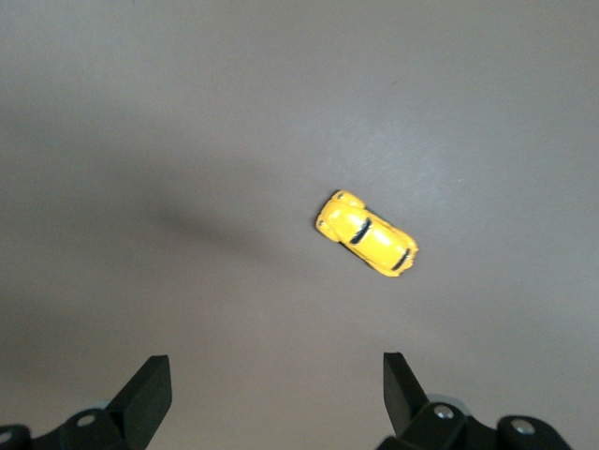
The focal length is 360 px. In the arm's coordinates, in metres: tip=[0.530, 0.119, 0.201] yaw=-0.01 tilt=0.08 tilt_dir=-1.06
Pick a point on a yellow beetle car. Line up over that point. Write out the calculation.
Yellow beetle car: at (346, 222)
Spot straight below the gripper: (281, 249)
Error right in the picture ≈ 0.061 m
Error up in the picture ≈ 0.031 m
Picture right, in the arm's axes = (cos(yaw), sin(yaw)) = (cos(-0.01), sin(-0.01)) = (1.000, -0.010)
Picture up, in the arm's axes = (-sin(yaw), cos(yaw)) = (0.010, 1.000)
Move = error right × picture right + error up × picture up = 0.061 × (1.000, -0.010) + 0.031 × (0.010, 1.000) = (0.061, 0.030) m
Goal = tip + move = (0.530, 0.119) + (0.061, 0.030) = (0.591, 0.149) m
Distance to move = √(0.061² + 0.030²) = 0.068 m
Lined up to begin with (within 0.02 m)? 0.068 ≥ 0.02, so no
